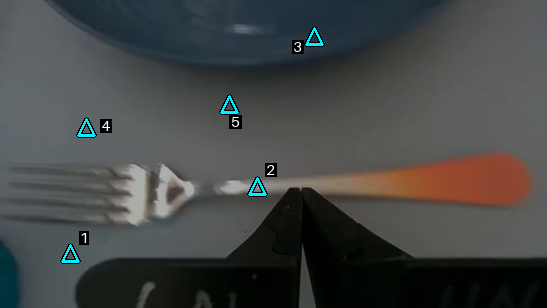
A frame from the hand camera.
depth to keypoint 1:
0.12 m
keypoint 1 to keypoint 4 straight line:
0.06 m
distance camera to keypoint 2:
0.12 m
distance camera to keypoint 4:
0.13 m
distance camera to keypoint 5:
0.13 m
